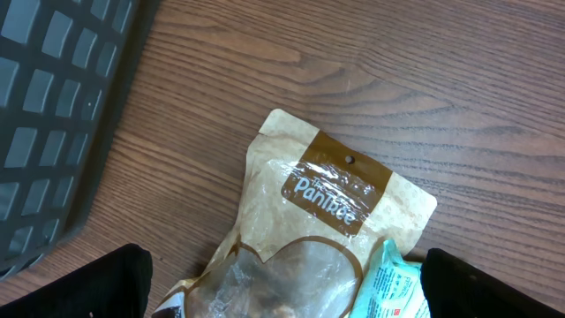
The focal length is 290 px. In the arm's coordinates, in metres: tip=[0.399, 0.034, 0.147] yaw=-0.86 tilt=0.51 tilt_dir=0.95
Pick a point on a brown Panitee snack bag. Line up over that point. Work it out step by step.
Brown Panitee snack bag: pixel (327, 204)
Where the gripper would land: (303, 210)
Offset right in the image: about 0.017 m
Offset up in the image: about 0.005 m
Image right, in the arm's axes = (cos(yaw), sin(yaw)) = (cos(-0.86), sin(-0.86)) = (0.652, -0.758)
Image up, in the arm's axes = (-sin(yaw), cos(yaw)) = (0.758, 0.652)
Move = offset right * image right + offset up * image up = 0.017 * (0.652, -0.758) + 0.005 * (0.758, 0.652) = (0.015, -0.010) m
New position = tip + move = (0.399, 0.034) + (0.015, -0.010) = (0.414, 0.024) m
Distance to move = sqrt(0.015^2 + (-0.010)^2) = 0.018 m
Already lined up (within 0.02 m)? 0.018 < 0.02, so yes
